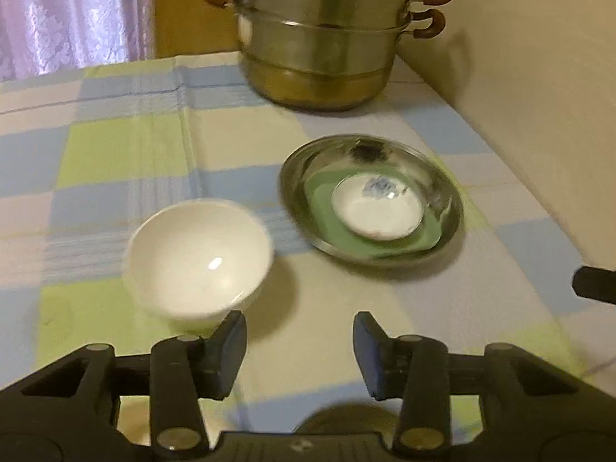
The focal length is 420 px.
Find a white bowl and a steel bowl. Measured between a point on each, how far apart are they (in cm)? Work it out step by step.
White bowl: pixel (198, 259), depth ~ 37.6 cm
Steel bowl: pixel (334, 151), depth ~ 50.8 cm
Difference across the image ~ 18.2 cm
Depth difference = 50.8 - 37.6 = 13.2 cm
Distance = sqrt(difference across the image**2 + depth difference**2) = sqrt(18.2**2 + 13.2**2) = 22.5 cm
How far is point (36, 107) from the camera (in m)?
0.57
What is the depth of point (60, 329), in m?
0.33
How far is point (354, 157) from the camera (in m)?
0.52
